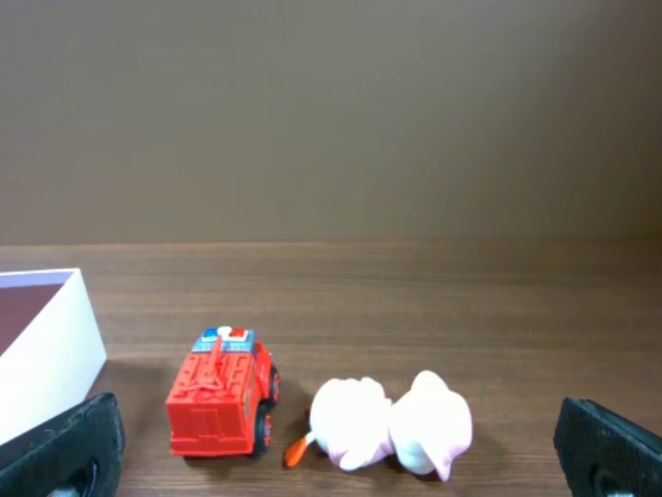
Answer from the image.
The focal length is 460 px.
Input: Find the pale pink plush toy. Give the pixel, then the depth in centimetres.
Output: (x=393, y=423), 29.2 cm
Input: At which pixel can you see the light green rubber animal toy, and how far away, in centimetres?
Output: can't see any light green rubber animal toy
